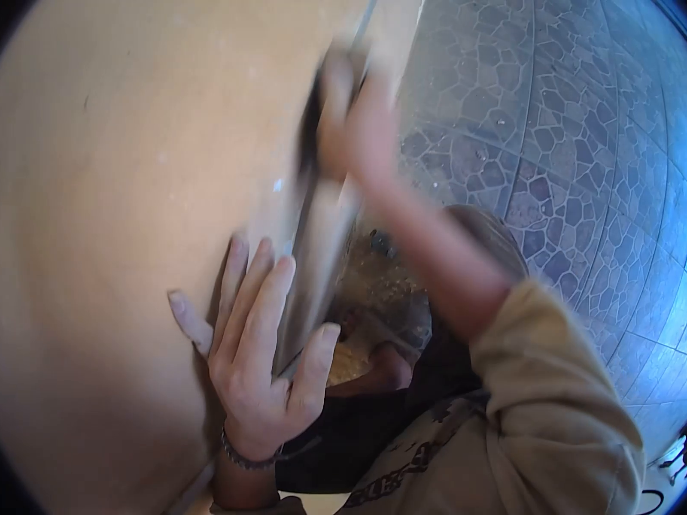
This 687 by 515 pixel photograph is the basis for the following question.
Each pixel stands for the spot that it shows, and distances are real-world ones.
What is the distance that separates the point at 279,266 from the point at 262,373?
63 millimetres

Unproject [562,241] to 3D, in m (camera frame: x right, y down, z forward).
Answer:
(0.504, -0.035, 0.453)

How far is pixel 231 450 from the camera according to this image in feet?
0.53

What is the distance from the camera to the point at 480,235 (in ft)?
1.16

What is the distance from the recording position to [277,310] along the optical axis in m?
0.14

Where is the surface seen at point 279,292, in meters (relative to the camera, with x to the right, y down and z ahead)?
(-0.036, 0.020, 0.145)

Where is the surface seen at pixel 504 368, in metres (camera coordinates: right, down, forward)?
(0.131, 0.092, 0.173)

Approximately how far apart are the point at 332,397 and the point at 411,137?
20.30 inches

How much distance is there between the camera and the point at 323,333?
0.531 ft

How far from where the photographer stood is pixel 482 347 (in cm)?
21.3

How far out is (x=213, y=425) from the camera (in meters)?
0.20

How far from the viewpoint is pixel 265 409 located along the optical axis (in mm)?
137

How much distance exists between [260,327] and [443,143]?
20.36 inches

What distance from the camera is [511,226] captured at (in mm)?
482

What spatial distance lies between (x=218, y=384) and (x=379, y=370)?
18.10 inches

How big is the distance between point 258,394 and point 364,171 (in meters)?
0.18

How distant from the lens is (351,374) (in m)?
0.66
